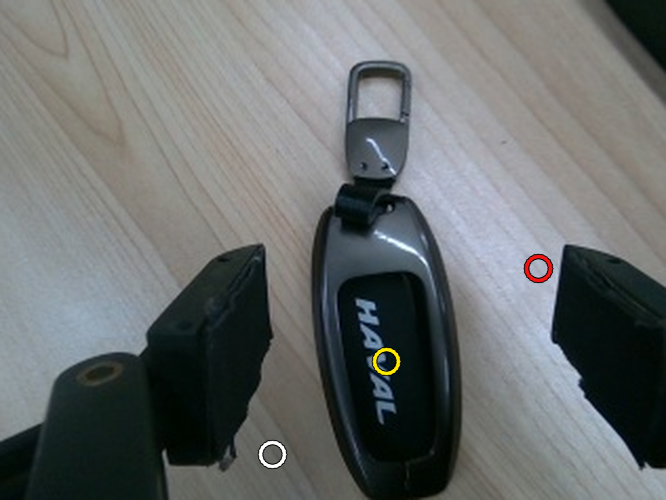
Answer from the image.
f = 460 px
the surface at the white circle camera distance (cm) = 14.6
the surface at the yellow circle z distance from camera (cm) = 12.9
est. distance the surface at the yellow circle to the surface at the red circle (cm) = 6.0
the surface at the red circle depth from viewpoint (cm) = 14.5
